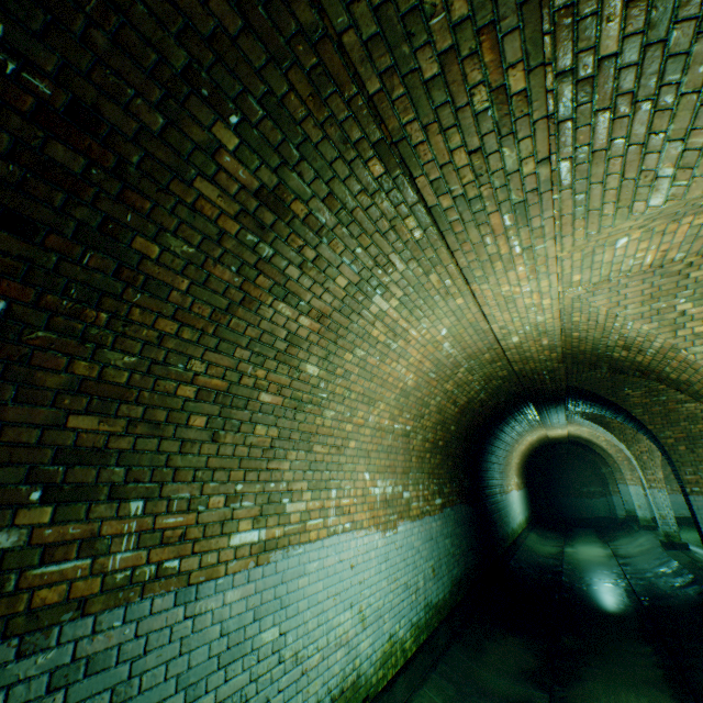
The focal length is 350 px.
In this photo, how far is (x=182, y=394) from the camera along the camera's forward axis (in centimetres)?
239

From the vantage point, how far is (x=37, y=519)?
1.73 metres

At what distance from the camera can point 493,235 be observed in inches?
115

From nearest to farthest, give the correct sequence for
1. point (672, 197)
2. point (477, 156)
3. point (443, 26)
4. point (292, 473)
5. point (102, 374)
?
point (443, 26) < point (102, 374) < point (477, 156) < point (672, 197) < point (292, 473)

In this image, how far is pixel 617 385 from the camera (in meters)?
8.02

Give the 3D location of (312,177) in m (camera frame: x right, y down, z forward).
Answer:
(-0.25, -1.11, 2.24)

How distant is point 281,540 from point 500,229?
10.7 ft

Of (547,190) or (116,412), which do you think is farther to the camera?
(547,190)

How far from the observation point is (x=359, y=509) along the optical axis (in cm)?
432

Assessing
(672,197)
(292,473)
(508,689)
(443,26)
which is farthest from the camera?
(508,689)

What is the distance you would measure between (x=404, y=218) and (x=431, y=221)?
0.25m

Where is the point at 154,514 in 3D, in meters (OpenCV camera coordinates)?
(-1.24, 1.03, 2.21)

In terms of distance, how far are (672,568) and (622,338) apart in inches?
357

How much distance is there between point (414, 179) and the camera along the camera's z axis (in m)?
2.36

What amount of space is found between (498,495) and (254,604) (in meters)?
11.8

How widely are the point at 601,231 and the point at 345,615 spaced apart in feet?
14.5

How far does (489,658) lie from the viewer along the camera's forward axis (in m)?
5.49

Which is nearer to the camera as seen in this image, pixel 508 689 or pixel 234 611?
pixel 234 611

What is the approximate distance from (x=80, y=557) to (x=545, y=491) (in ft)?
83.1

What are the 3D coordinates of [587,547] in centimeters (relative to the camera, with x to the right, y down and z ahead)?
(996, 828, 1485)

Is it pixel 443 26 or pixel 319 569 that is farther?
pixel 319 569

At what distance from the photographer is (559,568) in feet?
36.8

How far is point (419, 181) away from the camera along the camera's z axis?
2375 mm
